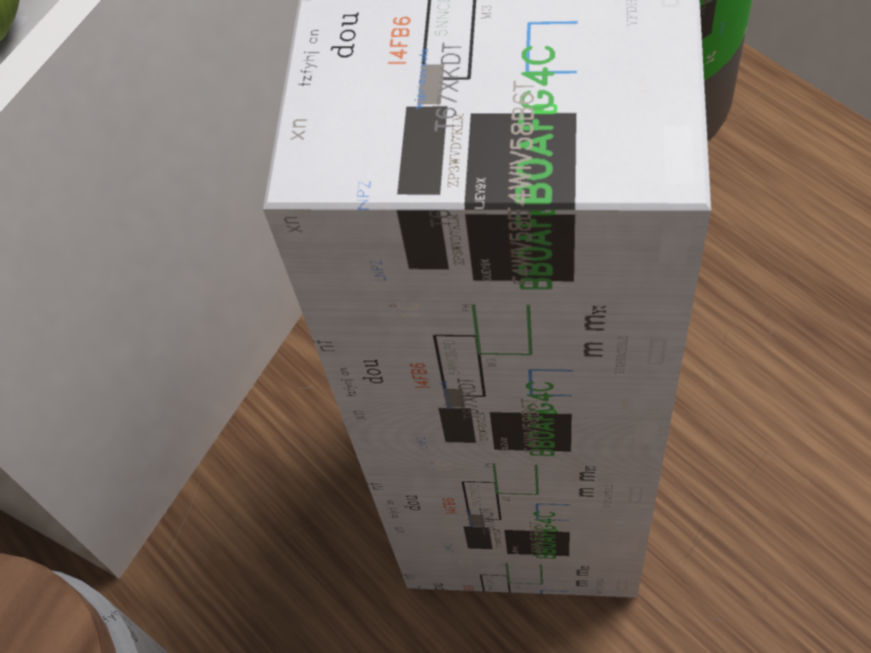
Let me check the distance from the box @ column 498, row 269 to the spot at column 83, row 603.
approx. 12.0 cm
Along the viewing direction, how far away is the box @ column 498, row 269?
approx. 19.6 cm
What's the depth of the spot at column 163, row 501 in this frame?
approx. 37.5 cm
Estimate, in the real 3D scene, the distance from the spot at column 823, row 325 to the spot at column 133, row 444.
approx. 22.6 cm
Estimate how far from the lens the spot at column 823, row 325 is.
approx. 39.0 cm
depth of the spot at column 37, row 424
approx. 29.8 cm
Estimate the distance that separates the spot at column 785, row 45 and the spot at column 163, row 501.
approx. 63.3 cm
